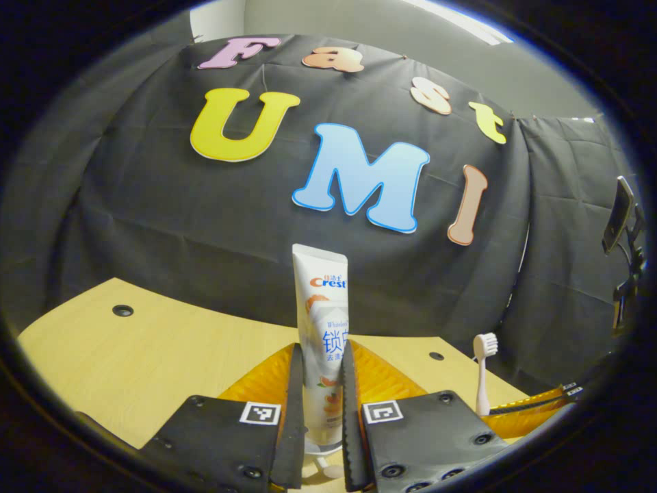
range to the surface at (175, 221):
53 centimeters
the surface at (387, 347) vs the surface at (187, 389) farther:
The surface at (387, 347)
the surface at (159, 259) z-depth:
53 centimeters
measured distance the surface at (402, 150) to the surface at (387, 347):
72 centimeters
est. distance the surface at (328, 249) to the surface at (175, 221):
47 centimeters
